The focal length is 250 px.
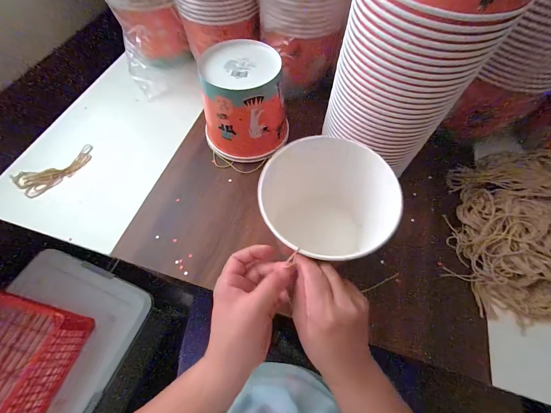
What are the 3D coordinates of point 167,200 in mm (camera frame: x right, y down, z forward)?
(-184, -11, 425)

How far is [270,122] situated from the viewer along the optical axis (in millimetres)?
424

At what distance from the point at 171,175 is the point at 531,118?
61.7 cm

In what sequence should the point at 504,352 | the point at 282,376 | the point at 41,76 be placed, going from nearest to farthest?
1. the point at 504,352
2. the point at 282,376
3. the point at 41,76

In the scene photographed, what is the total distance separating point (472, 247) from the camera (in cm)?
37.6

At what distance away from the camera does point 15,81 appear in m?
0.593

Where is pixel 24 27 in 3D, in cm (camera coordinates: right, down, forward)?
(-60.0, -42.7, 59.5)

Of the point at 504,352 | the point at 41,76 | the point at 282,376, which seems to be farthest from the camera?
the point at 41,76

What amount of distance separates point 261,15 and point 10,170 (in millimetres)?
541

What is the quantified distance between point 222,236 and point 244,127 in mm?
182

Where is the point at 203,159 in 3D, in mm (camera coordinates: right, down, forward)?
(-135, -88, 463)

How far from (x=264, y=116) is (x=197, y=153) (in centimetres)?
15.0

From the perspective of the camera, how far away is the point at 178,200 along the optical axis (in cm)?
42.6

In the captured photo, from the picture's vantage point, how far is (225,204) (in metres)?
0.434

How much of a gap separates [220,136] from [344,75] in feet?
0.715

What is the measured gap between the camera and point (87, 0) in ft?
2.294

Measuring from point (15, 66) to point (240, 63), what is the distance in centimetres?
61.1

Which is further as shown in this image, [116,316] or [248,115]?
[116,316]

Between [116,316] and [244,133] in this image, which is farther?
[116,316]

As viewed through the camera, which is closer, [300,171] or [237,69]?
[300,171]

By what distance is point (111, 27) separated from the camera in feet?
2.472

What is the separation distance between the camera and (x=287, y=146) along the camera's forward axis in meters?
0.324

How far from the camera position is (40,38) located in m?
0.630
